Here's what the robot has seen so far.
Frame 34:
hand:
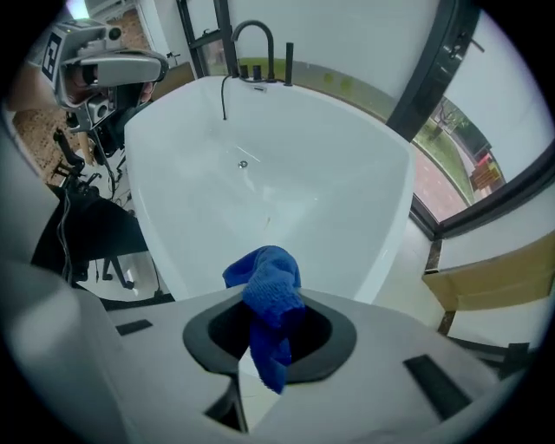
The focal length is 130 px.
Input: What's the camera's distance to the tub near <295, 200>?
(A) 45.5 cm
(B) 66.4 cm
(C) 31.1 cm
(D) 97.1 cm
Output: B
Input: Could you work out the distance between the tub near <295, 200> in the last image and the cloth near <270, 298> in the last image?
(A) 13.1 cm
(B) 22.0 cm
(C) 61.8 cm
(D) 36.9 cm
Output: C
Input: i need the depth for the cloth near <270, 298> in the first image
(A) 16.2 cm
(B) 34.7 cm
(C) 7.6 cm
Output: C
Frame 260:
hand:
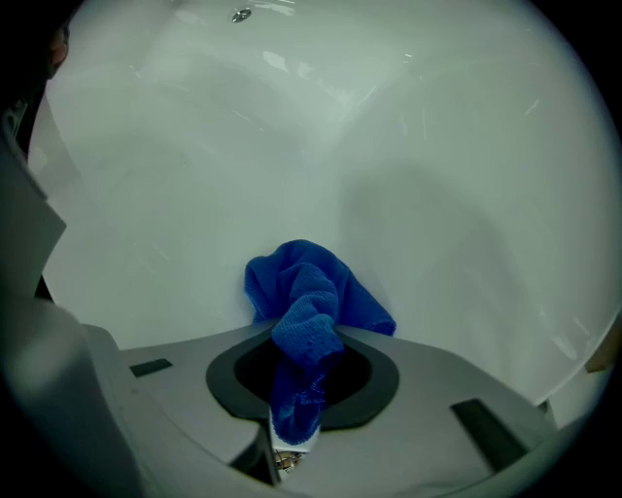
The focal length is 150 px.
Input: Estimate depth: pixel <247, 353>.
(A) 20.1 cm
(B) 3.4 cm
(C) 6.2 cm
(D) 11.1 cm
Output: C
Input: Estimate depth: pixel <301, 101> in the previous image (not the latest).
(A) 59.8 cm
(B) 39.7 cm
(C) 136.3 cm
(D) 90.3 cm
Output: B
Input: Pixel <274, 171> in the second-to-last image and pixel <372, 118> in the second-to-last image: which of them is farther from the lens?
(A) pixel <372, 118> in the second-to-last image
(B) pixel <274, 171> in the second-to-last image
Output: B
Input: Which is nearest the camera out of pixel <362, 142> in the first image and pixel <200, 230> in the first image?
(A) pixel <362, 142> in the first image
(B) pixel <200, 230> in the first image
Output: A
